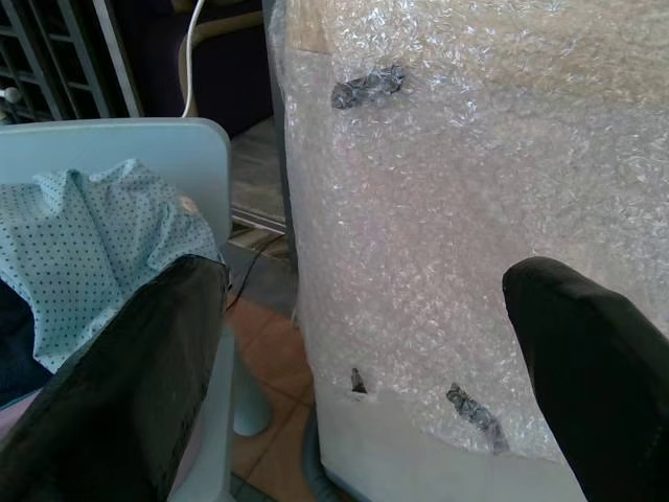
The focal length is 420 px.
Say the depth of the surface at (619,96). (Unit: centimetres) 21.4 cm
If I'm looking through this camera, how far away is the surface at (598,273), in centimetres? 24.4 cm
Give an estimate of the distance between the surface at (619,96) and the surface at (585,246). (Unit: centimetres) 8.1 cm
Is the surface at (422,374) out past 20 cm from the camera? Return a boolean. true
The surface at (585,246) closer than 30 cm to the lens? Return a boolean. true
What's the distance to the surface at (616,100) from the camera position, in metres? 0.215 m
